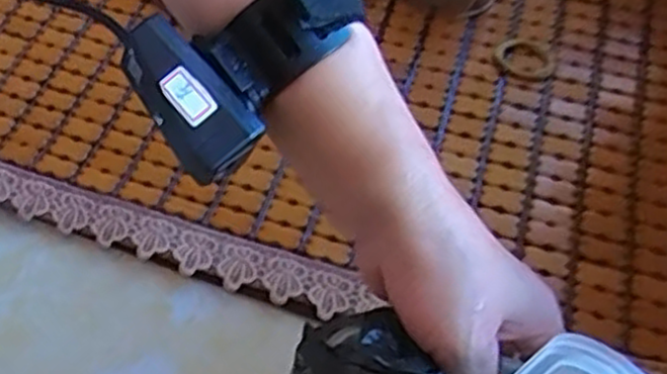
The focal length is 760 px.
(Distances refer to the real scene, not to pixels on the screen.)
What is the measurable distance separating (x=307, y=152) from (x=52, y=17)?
33.4 cm

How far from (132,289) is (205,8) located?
212mm

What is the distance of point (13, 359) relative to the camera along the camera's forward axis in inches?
16.77

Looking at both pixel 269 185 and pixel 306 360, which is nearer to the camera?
pixel 306 360

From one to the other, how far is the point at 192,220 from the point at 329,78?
0.197 m

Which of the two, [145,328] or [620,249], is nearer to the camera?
[145,328]

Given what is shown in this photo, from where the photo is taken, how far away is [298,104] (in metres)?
0.314

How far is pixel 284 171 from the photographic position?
1.654 ft

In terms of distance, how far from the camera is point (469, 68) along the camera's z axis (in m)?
0.584

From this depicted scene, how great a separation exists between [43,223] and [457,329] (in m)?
0.293

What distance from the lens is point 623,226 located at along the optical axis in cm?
50.6

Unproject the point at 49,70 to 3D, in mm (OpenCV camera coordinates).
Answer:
(-210, -86, 534)

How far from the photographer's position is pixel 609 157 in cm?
53.9

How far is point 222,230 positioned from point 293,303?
0.063m

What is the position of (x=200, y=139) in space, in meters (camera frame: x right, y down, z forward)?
(-0.053, -0.019, 0.296)

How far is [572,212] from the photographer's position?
50.8 cm

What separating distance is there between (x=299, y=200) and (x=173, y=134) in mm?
192

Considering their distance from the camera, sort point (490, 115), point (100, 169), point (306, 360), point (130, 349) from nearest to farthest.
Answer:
1. point (306, 360)
2. point (130, 349)
3. point (100, 169)
4. point (490, 115)

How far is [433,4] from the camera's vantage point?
634 millimetres

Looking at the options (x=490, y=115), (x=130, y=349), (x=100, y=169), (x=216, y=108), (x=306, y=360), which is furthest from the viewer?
(x=490, y=115)

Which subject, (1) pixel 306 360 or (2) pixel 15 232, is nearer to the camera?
(1) pixel 306 360

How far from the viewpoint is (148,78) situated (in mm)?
304

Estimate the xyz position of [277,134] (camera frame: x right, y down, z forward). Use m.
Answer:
(-0.025, -0.023, 0.331)
